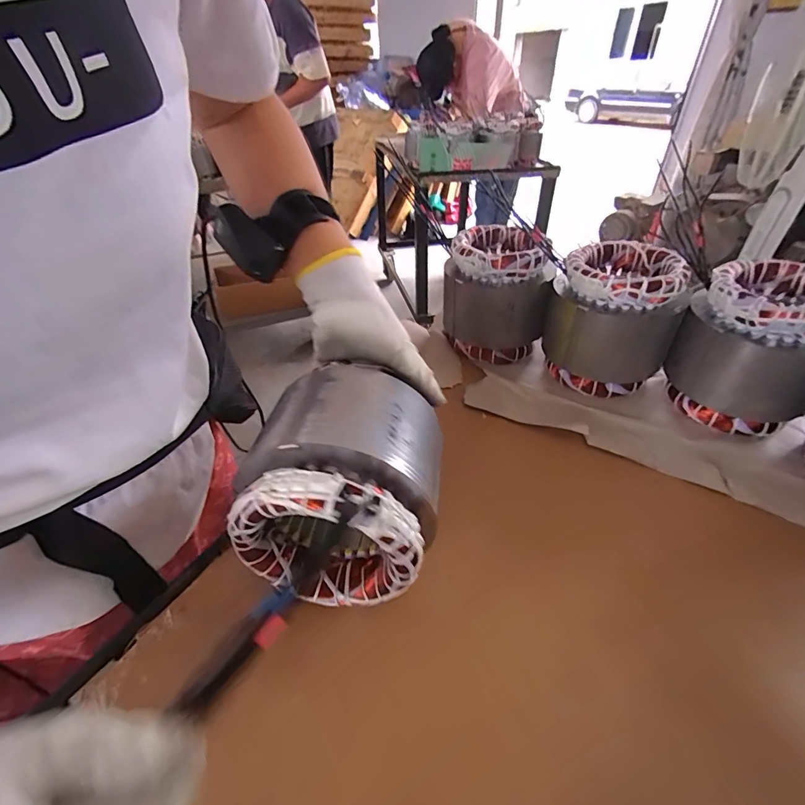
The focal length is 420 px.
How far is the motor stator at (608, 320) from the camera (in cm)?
54.5
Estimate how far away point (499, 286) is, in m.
0.526
